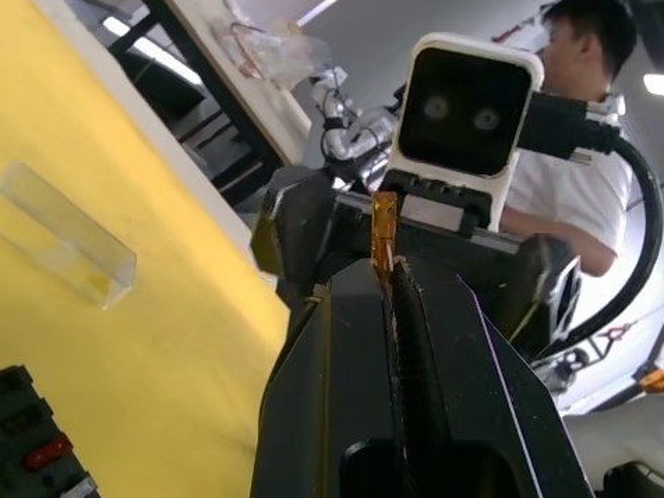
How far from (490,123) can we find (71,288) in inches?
9.42

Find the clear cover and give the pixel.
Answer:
(53, 233)

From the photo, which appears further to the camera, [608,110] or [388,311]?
[608,110]

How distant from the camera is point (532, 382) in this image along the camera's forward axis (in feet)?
0.223

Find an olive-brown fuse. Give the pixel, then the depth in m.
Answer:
(384, 233), 0.100 m

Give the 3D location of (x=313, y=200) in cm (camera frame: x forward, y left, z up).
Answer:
(17.3, 0.6, 1.5)

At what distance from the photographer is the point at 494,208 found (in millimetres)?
202

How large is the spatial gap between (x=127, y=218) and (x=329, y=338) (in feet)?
1.283

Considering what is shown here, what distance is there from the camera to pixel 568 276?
0.469ft

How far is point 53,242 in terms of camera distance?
0.287 metres

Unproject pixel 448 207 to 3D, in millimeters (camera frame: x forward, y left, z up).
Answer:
(192, -41, 15)

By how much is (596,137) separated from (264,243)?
119mm

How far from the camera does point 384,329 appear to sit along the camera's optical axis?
0.228 feet

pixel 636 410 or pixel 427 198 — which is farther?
pixel 636 410

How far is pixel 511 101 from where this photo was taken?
186mm

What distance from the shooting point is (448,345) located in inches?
2.68

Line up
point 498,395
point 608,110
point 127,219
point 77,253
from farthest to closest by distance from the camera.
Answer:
point 127,219 → point 77,253 → point 608,110 → point 498,395

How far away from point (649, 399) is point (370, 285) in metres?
0.360

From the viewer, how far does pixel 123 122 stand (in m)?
0.542
